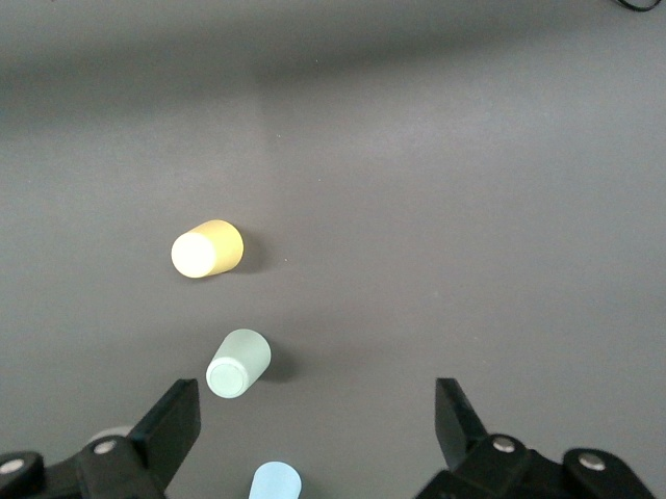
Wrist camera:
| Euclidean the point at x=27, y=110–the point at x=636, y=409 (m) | 0.969 |
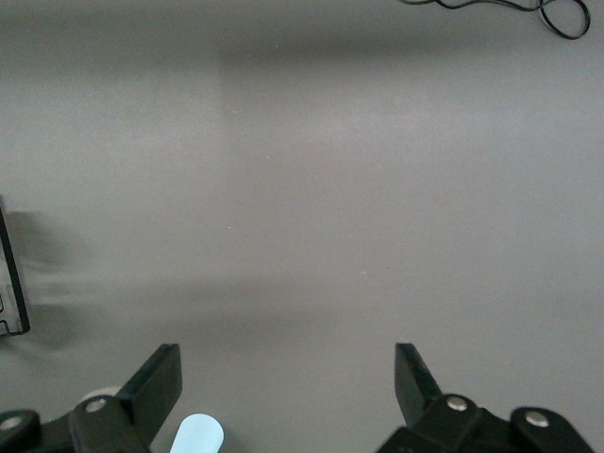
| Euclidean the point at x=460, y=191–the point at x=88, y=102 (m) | 0.567 |
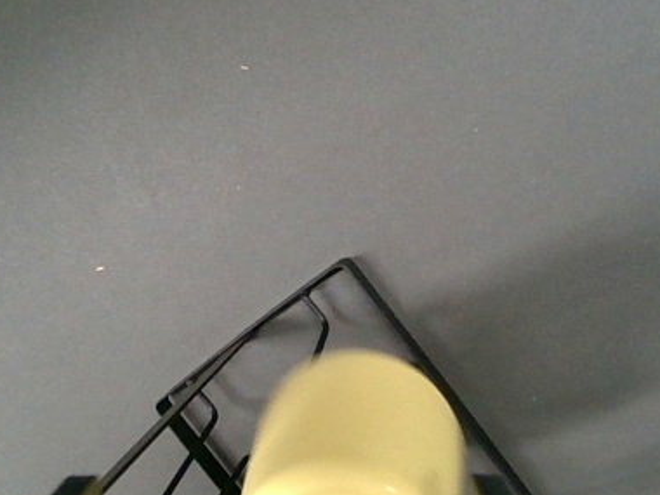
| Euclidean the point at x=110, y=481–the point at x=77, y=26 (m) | 0.237 |
